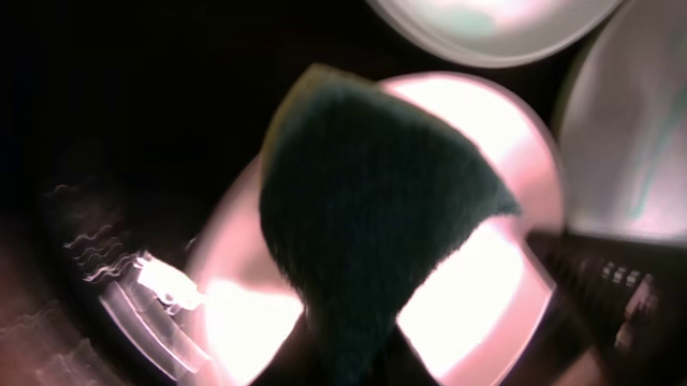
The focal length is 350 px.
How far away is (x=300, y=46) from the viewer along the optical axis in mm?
124

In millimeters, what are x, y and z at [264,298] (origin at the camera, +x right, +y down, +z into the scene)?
(-34, 44, 145)

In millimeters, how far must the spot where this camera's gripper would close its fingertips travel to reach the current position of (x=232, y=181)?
64

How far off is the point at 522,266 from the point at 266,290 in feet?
0.487

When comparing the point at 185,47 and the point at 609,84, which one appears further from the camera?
the point at 609,84

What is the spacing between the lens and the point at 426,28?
5.35 inches

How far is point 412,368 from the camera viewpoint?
2.33 inches

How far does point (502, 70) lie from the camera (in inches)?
6.46

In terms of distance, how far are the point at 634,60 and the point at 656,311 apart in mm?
144

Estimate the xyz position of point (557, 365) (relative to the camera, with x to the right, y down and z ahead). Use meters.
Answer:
(0.154, 0.125, 0.251)

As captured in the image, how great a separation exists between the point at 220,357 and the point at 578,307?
16.7 cm

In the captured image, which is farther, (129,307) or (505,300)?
(505,300)

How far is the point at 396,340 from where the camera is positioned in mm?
69

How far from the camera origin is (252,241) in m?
0.136

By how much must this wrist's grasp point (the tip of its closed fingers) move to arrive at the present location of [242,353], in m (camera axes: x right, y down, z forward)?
(-0.043, 0.034, 0.052)

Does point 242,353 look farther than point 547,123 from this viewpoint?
No

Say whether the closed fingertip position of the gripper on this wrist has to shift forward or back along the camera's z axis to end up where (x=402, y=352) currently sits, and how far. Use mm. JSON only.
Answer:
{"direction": "back", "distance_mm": 31}

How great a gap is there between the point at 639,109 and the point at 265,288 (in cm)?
24.0

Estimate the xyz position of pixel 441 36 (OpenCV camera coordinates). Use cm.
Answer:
(3.8, -6.2, 13.8)

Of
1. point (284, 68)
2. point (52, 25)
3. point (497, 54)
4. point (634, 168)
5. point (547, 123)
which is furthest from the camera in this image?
point (634, 168)

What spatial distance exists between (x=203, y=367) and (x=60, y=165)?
0.305ft

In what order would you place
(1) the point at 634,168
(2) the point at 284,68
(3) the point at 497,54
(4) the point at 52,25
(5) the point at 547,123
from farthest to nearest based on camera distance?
(1) the point at 634,168
(5) the point at 547,123
(3) the point at 497,54
(2) the point at 284,68
(4) the point at 52,25

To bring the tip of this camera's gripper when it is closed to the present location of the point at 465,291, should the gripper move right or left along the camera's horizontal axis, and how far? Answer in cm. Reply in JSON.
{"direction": "right", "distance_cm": 6.7}

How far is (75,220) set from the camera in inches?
4.31

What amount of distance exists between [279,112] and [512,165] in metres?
0.120

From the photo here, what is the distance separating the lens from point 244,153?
0.126 metres

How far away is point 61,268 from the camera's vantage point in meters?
0.113
